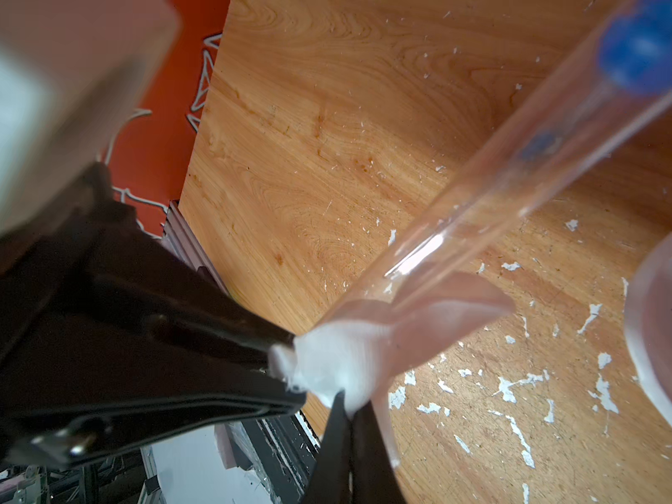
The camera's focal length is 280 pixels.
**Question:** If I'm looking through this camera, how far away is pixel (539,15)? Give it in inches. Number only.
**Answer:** 7.4

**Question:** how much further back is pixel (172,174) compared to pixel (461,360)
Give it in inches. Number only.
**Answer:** 16.4

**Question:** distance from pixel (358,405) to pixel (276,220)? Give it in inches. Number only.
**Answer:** 13.0

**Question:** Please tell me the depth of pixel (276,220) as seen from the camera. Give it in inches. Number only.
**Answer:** 15.4

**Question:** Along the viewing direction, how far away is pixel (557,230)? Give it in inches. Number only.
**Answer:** 7.2

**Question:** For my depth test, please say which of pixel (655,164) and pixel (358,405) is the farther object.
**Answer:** pixel (655,164)

